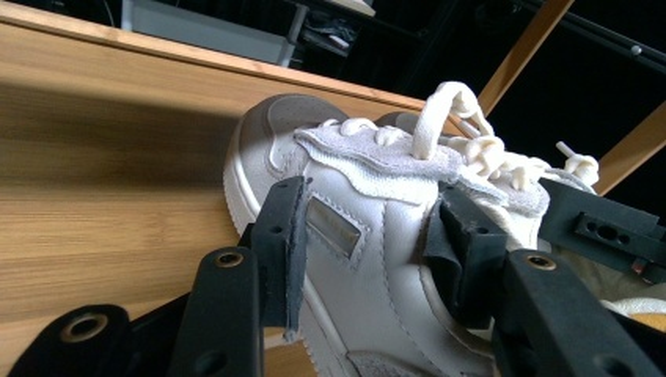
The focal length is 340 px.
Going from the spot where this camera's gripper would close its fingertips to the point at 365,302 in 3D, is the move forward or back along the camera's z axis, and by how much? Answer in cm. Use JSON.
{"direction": "back", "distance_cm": 2.5}

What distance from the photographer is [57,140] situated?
0.481 ft

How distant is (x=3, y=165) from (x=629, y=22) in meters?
1.240

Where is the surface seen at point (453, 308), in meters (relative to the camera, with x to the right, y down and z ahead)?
(0.029, 0.029, 0.081)

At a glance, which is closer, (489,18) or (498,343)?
(498,343)

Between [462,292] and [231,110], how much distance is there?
7.40 inches

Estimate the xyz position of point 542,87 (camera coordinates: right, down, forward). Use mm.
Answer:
(643, -312, 1040)

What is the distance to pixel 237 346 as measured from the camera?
49 millimetres

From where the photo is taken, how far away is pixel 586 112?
37.54 inches

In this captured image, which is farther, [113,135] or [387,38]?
[387,38]

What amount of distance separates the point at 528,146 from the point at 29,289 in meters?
1.212

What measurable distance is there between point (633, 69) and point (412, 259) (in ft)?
3.724

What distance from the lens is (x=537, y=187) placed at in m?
0.126

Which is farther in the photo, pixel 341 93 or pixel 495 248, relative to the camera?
pixel 341 93

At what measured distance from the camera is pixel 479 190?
4.44 inches

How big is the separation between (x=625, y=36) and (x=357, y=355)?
1.179 meters

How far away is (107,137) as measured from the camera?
0.525ft

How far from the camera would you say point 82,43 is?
0.684 feet

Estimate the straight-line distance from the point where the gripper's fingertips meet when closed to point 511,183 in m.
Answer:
0.070

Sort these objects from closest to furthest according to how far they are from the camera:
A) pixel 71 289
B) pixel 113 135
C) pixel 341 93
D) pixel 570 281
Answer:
1. pixel 570 281
2. pixel 71 289
3. pixel 113 135
4. pixel 341 93

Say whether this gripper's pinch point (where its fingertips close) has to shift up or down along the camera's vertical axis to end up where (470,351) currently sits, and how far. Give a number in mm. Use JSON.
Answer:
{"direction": "down", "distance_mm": 30}

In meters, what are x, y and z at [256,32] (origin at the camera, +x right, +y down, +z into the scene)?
(-0.362, -0.743, 1.612)

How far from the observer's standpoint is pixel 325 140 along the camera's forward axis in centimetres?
11.6

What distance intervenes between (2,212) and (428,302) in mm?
140

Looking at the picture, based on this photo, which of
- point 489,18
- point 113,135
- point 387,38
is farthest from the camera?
point 387,38

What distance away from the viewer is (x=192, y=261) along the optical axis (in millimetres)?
129

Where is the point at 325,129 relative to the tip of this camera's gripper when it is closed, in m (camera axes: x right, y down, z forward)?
(-0.012, -0.030, 0.014)
